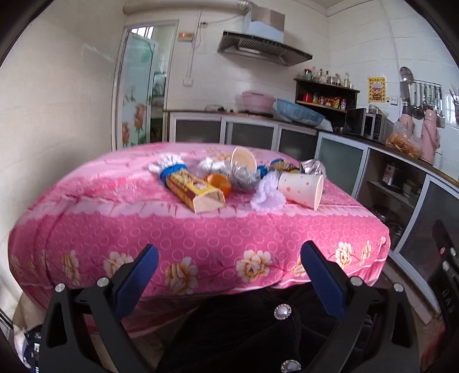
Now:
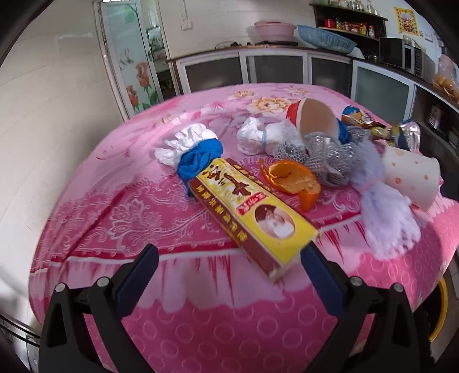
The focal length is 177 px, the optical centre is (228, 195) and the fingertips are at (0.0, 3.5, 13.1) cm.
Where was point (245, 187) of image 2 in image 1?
[192, 177]
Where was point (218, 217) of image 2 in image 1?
[177, 191]
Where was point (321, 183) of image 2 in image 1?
[236, 189]
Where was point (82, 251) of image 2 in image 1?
[92, 197]
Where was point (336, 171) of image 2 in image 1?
[242, 180]
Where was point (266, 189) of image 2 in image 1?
[201, 179]
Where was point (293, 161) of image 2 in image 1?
[221, 175]
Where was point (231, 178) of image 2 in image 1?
[187, 174]
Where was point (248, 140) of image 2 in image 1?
[202, 168]
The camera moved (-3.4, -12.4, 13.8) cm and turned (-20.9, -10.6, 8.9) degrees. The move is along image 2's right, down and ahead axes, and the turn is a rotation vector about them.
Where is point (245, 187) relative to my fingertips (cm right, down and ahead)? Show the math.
In image 1: (192, 177)
Lens distortion: small
With the camera's turn undone = (192, 177) rotated by (20.9, 10.6, -8.9) degrees = (216, 111)
Parallax in y = 111 - 187 = -76 px
Pixels from centre = 111 - 195 = -84 px
Depth = (focal length × move down - pixels from centre × move ahead) / parallax = (177 × (-12.4) - (-84) × 13.8) / (-76) = (-2194.8 - (-1159.2)) / (-76) = -1035.6 / (-76) = 13.6 cm
Right of the camera = (x - centre x) × depth / focal length = (245 - 228) × 13.6 / 177 = 1.3 cm
Down from the camera = (y - centre y) × depth / focal length = (187 - 195) × 13.6 / 177 = -0.6 cm
From the fingertips = (right, down, depth) - fingertips = (1.3, -0.6, 13.6) - (0.0, 3.5, 13.1) = (1.3, -4.1, 0.5) cm
If I closed now, would that point be between the fingertips? no
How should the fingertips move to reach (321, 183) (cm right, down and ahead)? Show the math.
In image 1: (236, 189)
Lens distortion: large, but it has little effect on this depth
With the camera's turn undone = (236, 189) rotated by (20.9, 10.6, -8.9) degrees = (265, 115)
Parallax in y = 115 - 183 = -68 px
Pixels from centre = 115 - 195 = -80 px
Depth = (focal length × move down - pixels from centre × move ahead) / parallax = (177 × (-12.4) - (-80) × 13.8) / (-68) = (-2194.8 - (-1104)) / (-68) = -1090.8 / (-68) = 16.0 cm
Right of the camera ≈ 9.3 cm
Down from the camera ≈ -1.2 cm
From the fingertips = (right, down, depth) - fingertips = (9.3, -1.2, 16.0) - (0.0, 3.5, 13.1) = (9.3, -4.7, 2.9) cm
If I closed now, would that point be between the fingertips? no
